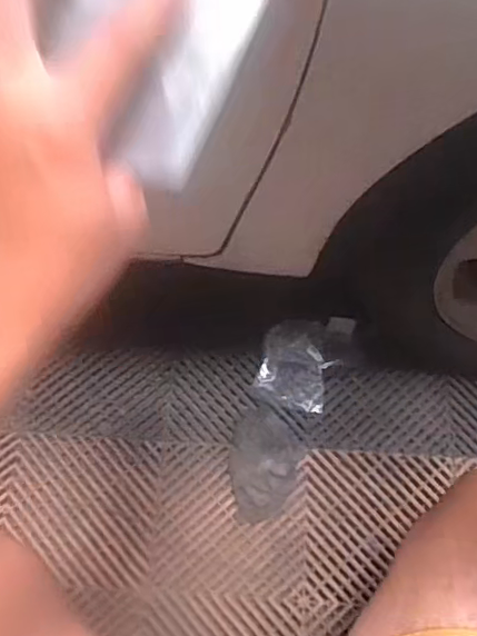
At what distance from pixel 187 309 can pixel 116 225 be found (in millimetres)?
670

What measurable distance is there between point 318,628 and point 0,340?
0.667 metres

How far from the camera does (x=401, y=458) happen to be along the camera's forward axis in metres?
0.864

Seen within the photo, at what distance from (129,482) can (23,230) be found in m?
0.676

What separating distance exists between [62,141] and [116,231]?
0.041 m

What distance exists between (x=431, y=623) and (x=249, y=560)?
0.336 m

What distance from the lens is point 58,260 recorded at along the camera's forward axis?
9.74 inches

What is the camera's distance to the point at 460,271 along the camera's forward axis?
0.704m

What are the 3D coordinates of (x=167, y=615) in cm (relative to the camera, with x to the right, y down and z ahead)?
(-9.1, 38.2, 77.8)

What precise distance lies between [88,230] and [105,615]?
68.4cm

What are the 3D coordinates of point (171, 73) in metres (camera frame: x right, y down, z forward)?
(-0.028, -0.101, 0.274)

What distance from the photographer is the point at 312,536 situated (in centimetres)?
81.6

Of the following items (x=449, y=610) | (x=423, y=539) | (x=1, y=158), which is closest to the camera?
(x=1, y=158)

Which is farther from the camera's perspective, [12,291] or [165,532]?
[165,532]

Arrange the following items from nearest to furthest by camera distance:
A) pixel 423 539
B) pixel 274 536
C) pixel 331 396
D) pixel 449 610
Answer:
pixel 449 610 → pixel 423 539 → pixel 274 536 → pixel 331 396

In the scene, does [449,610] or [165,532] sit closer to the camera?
[449,610]

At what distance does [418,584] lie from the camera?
55.2 centimetres

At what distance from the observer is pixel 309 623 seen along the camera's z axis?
2.501 ft

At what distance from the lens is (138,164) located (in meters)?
0.272

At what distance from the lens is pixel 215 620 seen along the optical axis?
2.533 ft

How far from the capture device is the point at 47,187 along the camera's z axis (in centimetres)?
23.8

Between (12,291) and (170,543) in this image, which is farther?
(170,543)

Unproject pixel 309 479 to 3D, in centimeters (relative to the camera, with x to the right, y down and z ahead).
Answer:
(9.8, 22.5, 85.3)
